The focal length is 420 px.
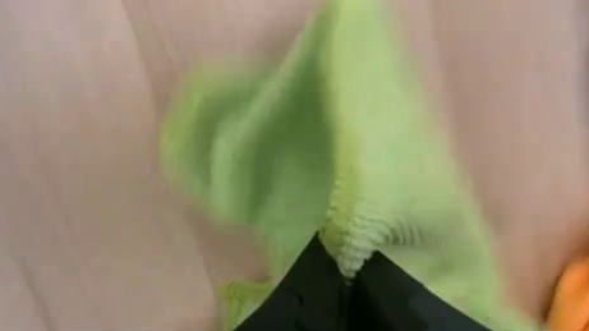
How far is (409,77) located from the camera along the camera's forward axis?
0.664ft

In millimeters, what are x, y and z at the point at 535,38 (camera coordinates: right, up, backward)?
(130, 68, -220)

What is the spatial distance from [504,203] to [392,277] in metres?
0.183

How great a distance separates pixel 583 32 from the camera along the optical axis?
0.229m

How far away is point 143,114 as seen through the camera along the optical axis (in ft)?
0.563

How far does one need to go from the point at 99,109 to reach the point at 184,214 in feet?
0.179

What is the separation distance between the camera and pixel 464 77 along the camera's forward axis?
21.1 centimetres

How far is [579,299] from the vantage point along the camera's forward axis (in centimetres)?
23.2

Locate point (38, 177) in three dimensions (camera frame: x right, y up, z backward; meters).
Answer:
(-0.100, -0.005, -0.164)

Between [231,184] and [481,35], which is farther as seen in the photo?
[481,35]

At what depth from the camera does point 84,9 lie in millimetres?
162

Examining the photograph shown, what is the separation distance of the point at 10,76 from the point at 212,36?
0.077 metres

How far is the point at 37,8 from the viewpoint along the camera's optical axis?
15.8cm

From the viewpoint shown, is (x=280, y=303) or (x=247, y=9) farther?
(x=247, y=9)

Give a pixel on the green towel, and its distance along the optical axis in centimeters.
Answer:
[318,166], 17.9 centimeters

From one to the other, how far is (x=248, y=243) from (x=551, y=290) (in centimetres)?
19.0

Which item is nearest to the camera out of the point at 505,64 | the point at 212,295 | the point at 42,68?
the point at 42,68

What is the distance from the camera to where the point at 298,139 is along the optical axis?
0.575ft
